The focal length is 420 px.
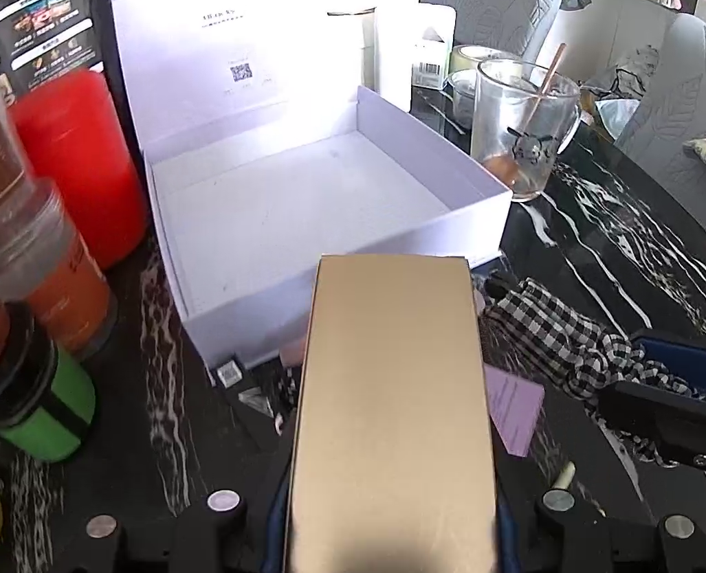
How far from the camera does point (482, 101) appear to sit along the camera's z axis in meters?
0.30

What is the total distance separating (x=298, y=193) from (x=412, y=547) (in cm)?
32.1

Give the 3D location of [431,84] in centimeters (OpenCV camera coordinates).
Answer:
(10.1, -27.6, 51.9)

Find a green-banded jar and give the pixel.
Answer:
[45,402]

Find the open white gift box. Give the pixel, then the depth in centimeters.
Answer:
(278, 203), 35.0 centimeters

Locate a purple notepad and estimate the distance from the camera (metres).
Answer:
(515, 409), 0.205 metres

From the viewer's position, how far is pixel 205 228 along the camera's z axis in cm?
33.4

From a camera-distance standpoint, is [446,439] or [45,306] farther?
[45,306]

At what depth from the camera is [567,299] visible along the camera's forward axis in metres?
0.27

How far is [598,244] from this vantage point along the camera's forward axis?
1.027 feet

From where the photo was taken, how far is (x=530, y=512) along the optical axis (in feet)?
0.23

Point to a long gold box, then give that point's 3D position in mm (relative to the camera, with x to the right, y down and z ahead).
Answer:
(392,437), at (8, 33, 88)

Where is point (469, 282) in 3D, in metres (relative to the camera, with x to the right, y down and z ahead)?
(0.033, -0.001, 0.115)

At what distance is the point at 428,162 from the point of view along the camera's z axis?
0.34 meters

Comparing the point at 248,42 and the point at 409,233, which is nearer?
the point at 409,233

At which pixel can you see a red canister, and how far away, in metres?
[75, 169], 0.245 metres

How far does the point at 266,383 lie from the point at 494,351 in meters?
0.14

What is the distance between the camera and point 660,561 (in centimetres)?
4.9

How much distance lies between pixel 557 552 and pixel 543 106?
0.970ft

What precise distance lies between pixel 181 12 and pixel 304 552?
0.48 metres

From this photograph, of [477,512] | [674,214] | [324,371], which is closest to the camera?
[477,512]

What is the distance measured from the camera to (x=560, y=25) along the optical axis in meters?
1.69
